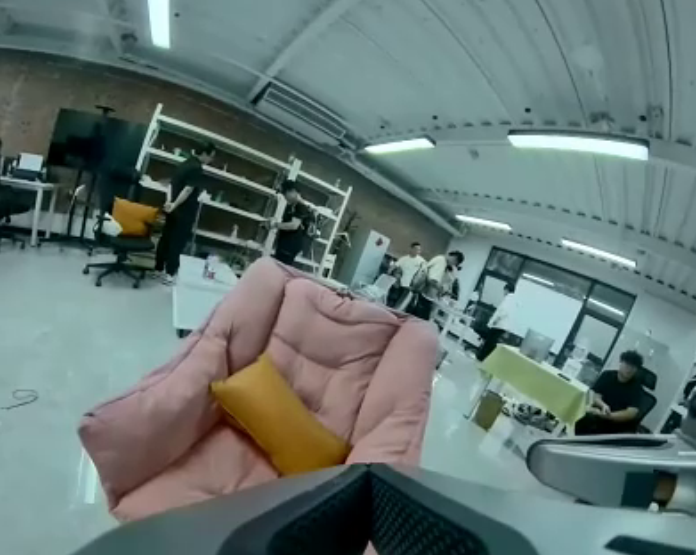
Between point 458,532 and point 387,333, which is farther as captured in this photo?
point 387,333

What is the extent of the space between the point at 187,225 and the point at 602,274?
7036 mm

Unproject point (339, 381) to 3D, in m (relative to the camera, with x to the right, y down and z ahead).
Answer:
(-0.028, 0.302, 0.742)

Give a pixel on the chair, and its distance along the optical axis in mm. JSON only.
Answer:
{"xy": [161, 422], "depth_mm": 408}

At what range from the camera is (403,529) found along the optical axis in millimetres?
61

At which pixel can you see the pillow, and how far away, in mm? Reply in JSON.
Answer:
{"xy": [275, 415], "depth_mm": 556}

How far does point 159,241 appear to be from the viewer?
8.877 ft

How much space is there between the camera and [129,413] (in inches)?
14.30

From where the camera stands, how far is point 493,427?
6.914 ft

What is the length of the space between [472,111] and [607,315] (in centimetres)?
477.5

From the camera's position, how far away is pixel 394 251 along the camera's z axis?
5.65m

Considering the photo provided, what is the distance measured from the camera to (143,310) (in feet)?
6.50

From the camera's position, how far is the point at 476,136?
2.85m

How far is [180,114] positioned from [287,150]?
1.70 meters

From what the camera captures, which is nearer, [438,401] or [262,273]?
[262,273]

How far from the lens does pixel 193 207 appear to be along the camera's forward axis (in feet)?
9.02

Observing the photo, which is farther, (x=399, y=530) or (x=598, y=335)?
(x=598, y=335)

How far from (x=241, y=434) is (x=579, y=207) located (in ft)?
15.45

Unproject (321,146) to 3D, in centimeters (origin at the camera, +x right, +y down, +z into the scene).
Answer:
(-46.6, -227.1, 460.3)
